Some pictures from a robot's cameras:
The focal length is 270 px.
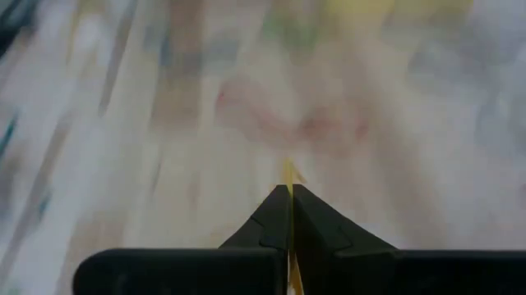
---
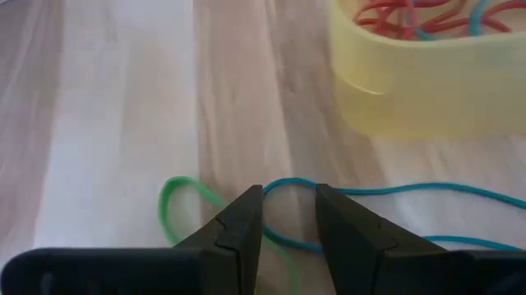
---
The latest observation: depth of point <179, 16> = 16 cm
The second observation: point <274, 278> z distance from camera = 10 cm
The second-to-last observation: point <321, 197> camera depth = 20 cm
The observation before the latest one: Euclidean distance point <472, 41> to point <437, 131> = 15 cm
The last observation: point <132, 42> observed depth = 16 cm
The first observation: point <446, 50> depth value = 29 cm
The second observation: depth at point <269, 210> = 11 cm
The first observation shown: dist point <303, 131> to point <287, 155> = 3 cm
